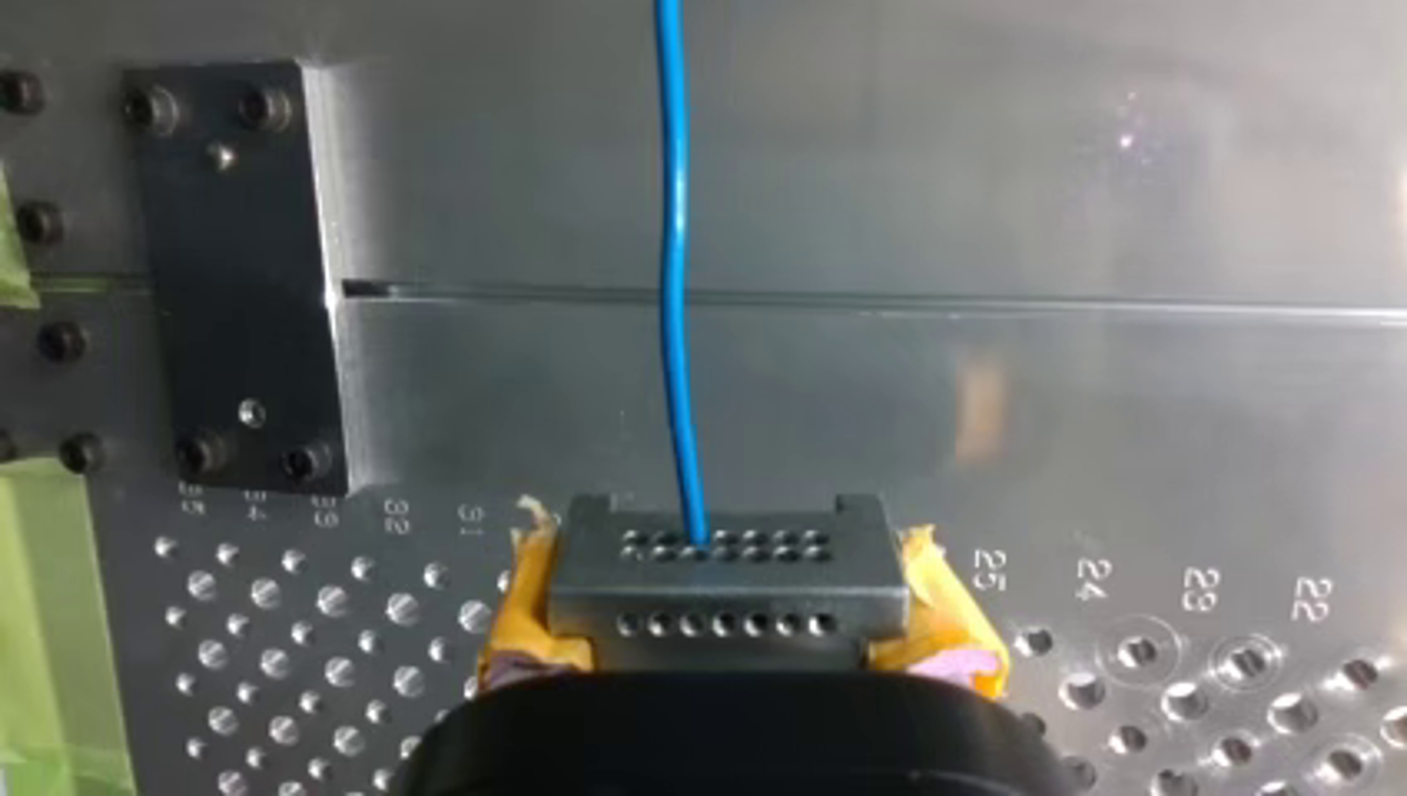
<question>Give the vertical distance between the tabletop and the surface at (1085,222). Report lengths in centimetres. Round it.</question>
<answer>0</answer>
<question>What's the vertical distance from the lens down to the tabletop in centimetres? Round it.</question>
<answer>20</answer>
